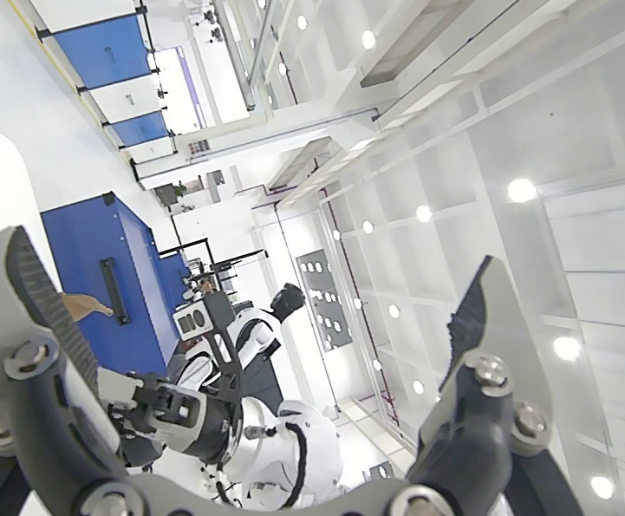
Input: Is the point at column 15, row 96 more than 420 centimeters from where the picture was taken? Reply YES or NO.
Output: NO
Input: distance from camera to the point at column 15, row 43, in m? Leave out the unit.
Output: 2.855
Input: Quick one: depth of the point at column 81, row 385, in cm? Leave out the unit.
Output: 7.7
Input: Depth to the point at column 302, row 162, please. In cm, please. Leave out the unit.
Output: 722.2
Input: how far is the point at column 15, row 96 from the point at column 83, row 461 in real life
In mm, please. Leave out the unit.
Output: 3393
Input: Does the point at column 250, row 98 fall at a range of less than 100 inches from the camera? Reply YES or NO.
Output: NO
